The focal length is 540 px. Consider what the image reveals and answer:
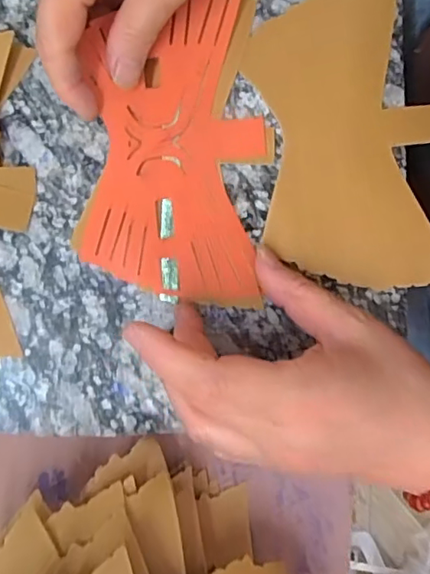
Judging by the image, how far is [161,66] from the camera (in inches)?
10.55

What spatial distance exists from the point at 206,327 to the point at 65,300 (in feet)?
0.24

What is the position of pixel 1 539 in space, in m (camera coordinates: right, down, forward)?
(-0.088, 0.100, 0.236)

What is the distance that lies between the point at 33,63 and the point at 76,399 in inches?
6.97

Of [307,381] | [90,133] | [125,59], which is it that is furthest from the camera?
[90,133]

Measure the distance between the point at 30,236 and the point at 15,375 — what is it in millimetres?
70

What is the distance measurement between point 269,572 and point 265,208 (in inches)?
6.56

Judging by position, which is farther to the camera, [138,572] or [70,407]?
[70,407]

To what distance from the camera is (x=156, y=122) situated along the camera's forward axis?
0.898 feet

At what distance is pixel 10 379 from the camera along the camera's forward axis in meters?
0.28

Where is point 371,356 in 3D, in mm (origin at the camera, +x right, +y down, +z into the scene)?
(65, 27, 241)

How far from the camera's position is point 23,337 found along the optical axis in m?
0.28

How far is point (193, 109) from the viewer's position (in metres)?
0.28

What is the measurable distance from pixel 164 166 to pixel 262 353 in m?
0.11

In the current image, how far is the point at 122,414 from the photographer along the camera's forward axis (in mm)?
280

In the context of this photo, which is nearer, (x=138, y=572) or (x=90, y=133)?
(x=138, y=572)

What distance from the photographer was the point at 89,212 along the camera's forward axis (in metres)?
0.27

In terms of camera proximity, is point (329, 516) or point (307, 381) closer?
point (307, 381)

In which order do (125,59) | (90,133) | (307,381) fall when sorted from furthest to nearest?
(90,133)
(125,59)
(307,381)

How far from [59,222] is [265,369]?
130 mm

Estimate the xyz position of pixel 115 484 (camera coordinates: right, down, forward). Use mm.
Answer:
(-45, 85, 256)

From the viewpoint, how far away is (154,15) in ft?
0.76

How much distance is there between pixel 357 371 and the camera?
0.23 meters
